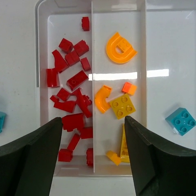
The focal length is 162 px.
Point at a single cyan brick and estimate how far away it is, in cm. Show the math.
Pixel: (181, 121)
Edge pixels: (173, 112), (189, 130)
Span in the image = sqrt((189 - 173)^2 + (130 - 112)^2) = 24 px
True span ≈ 3.6 cm
Depth = focal length * true span / span in the image = 162 * 3.6 / 24 = 24.3 cm
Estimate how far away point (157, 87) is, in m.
0.27
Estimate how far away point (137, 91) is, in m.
0.27
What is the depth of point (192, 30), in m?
0.26
